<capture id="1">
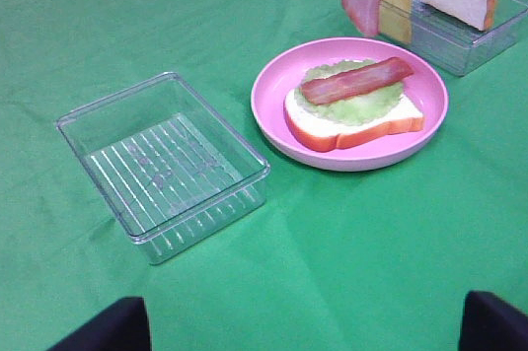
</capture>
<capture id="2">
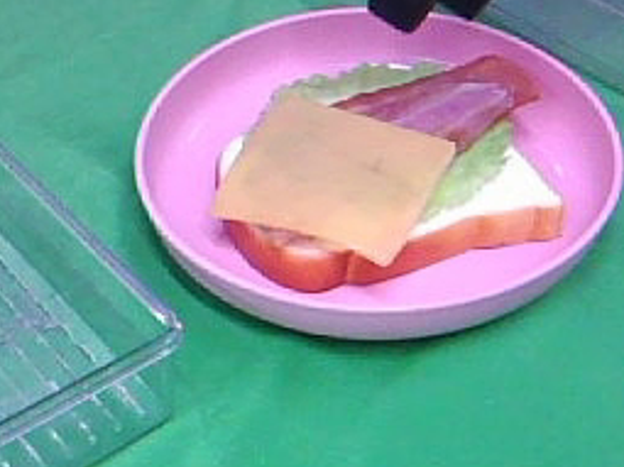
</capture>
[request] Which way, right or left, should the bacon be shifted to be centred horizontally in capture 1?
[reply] left
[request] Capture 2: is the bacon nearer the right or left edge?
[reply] right
